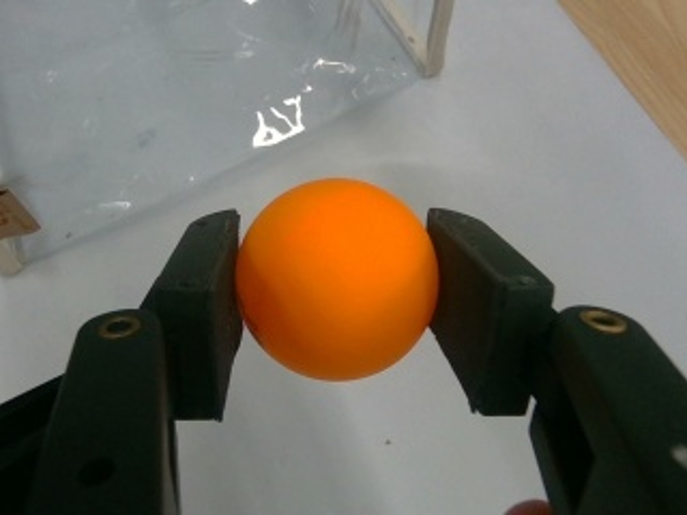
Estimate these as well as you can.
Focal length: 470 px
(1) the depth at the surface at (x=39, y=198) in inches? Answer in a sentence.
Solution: The camera is 8.8 inches from the surface at (x=39, y=198).
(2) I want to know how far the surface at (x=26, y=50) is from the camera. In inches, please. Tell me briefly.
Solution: 9.7 inches, roughly.
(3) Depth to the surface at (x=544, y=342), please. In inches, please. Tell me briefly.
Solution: 3.2 inches or so.
